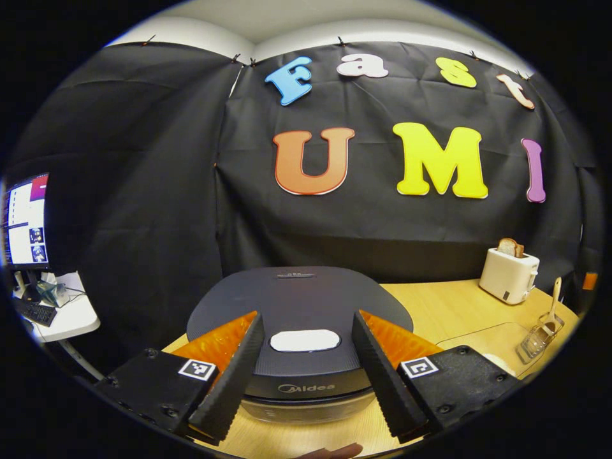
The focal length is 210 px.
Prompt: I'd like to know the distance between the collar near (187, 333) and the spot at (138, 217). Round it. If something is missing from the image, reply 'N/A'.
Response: N/A

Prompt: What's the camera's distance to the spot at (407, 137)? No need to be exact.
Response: Roughly 540 millimeters from the viewpoint.

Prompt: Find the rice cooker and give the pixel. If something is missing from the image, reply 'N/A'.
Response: (299, 312)

